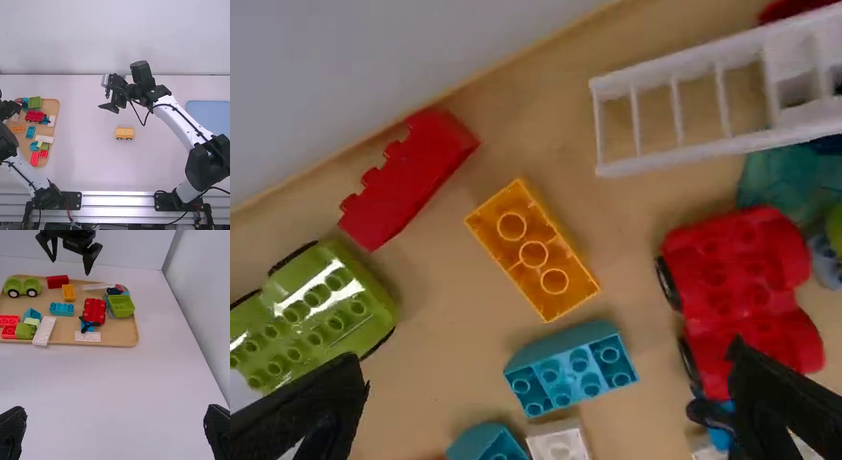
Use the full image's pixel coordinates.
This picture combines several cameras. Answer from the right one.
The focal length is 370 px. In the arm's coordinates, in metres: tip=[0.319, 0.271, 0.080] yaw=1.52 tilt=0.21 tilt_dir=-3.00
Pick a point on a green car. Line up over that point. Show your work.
Green car: pixel (310, 316)
Spot straight below the gripper: (552, 264)
Offset right in the picture ≈ -0.121 m
Offset up in the picture ≈ -0.028 m
Picture right, in the arm's axes = (cos(yaw), sin(yaw)) = (cos(1.52), sin(1.52)) = (0.051, 0.999)
Picture up, in the arm's axes = (-sin(yaw), cos(yaw)) = (-0.999, 0.051)
Move = offset right × picture right + offset up × picture up = -0.121 × (0.051, 0.999) + (-0.028) × (-0.999, 0.051) = (0.022, -0.122) m
Target = tip + move = (0.319, 0.271) + (0.022, -0.122) = (0.341, 0.149) m
Length of the move = √(0.022² + (-0.122)²) = 0.124 m
Lined up to begin with (within 0.02 m)? 0.124 ≥ 0.02, so no
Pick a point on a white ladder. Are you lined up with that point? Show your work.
White ladder: pixel (804, 127)
Spot straight below the gripper: (552, 264)
Offset right in the picture ≈ 0.087 m
Offset up in the picture ≈ 0.059 m
Picture right, in the arm's axes = (cos(yaw), sin(yaw)) = (cos(1.52), sin(1.52)) = (0.051, 0.999)
Picture up, in the arm's axes = (-sin(yaw), cos(yaw)) = (-0.999, 0.051)
Move = offset right × picture right + offset up × picture up = 0.087 × (0.051, 0.999) + 0.059 × (-0.999, 0.051) = (-0.055, 0.090) m
Target = tip + move = (0.319, 0.271) + (-0.055, 0.090) = (0.264, 0.361) m
Length of the move = √((-0.055)² + 0.090²) = 0.105 m
Lined up (within 0.02 m)? 0.105 ≥ 0.02, so no
